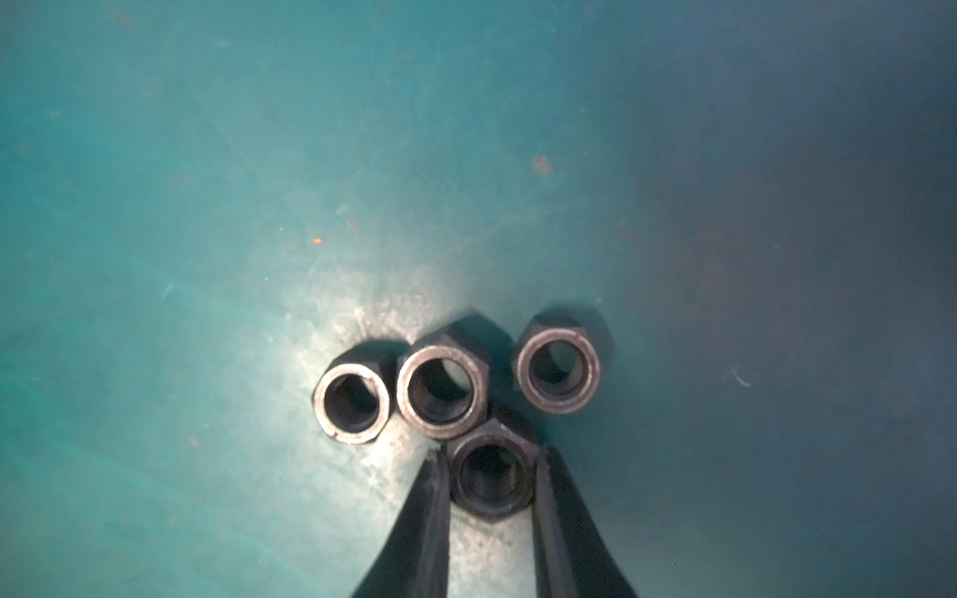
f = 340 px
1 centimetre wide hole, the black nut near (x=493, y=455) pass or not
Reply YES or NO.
NO
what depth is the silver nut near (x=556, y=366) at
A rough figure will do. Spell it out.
nine centimetres
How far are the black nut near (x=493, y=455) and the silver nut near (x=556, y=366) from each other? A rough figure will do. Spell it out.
three centimetres
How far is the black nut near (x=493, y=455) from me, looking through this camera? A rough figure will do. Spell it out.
nine centimetres
